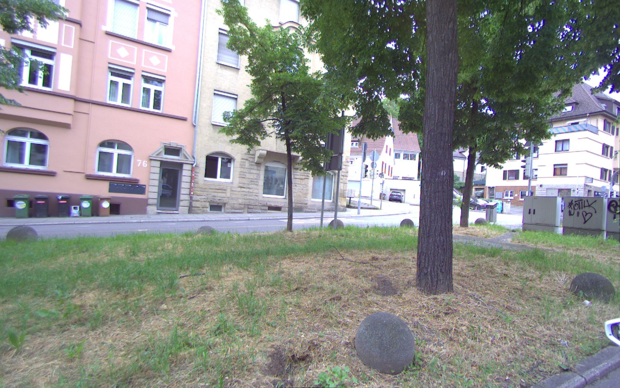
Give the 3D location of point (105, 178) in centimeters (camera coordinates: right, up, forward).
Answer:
(-973, 78, 1492)

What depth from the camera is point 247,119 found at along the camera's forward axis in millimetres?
8162

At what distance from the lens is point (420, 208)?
13.2ft

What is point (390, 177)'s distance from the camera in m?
48.2

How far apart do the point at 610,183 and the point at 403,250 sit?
2126 inches

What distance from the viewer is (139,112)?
15.5 m

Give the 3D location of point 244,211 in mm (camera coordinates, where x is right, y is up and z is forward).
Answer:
(-3808, -810, 17909)

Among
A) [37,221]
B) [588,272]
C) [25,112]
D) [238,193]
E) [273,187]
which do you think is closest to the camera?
[588,272]

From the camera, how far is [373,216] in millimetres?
17288

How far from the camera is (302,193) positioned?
65.9 feet

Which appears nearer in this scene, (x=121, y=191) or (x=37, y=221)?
(x=37, y=221)

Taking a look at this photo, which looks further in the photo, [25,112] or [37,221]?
[25,112]

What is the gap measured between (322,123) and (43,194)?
13.0m

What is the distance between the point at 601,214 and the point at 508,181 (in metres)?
44.0

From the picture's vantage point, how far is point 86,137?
570 inches

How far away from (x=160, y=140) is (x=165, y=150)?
22.5 inches

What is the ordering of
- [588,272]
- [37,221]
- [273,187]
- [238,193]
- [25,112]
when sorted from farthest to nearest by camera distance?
1. [273,187]
2. [238,193]
3. [25,112]
4. [37,221]
5. [588,272]

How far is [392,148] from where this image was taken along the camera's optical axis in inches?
2515

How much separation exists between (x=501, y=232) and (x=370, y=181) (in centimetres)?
3585

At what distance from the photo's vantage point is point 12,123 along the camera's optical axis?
43.5 ft

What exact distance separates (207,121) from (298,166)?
10.3m

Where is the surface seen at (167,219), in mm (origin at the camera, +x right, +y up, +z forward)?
(-6382, -962, 13985)

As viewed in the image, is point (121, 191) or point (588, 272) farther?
point (121, 191)
